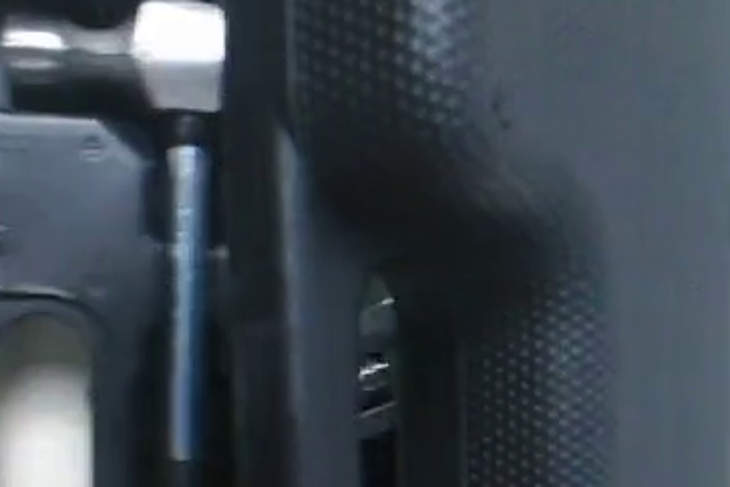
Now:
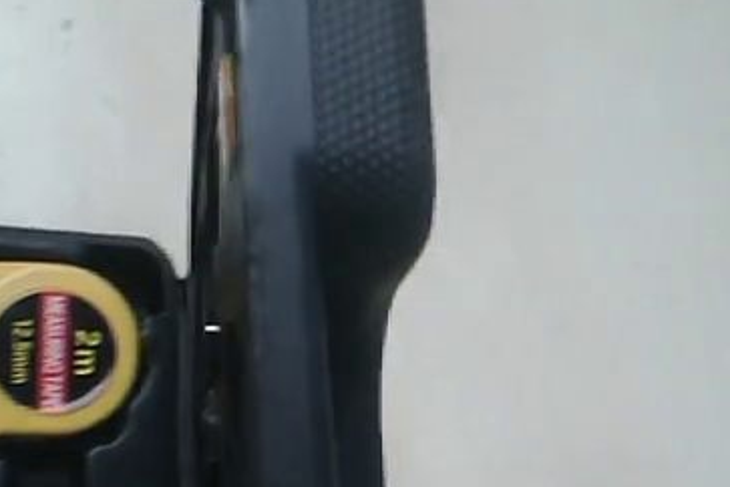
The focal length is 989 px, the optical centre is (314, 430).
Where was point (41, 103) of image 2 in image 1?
out of view
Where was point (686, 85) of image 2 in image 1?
out of view
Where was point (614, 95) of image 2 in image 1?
out of view
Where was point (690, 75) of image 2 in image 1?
out of view
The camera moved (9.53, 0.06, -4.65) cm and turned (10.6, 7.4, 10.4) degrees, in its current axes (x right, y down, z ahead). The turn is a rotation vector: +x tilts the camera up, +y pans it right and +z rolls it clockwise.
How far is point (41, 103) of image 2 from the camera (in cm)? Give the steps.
Same point in image 1: out of view, so can't triangulate
Estimated depth ≈ 33.8 cm
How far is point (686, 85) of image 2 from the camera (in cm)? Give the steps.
Same point in image 1: out of view, so can't triangulate
Estimated depth ≈ 46.2 cm
